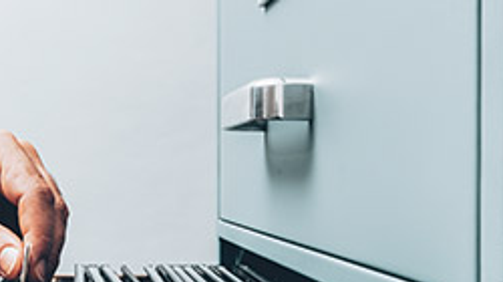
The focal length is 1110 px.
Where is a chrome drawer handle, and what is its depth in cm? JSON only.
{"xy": [266, 103], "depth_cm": 73.6}
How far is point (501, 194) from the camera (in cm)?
50.4
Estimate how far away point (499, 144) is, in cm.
50.6
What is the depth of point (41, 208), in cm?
75.8
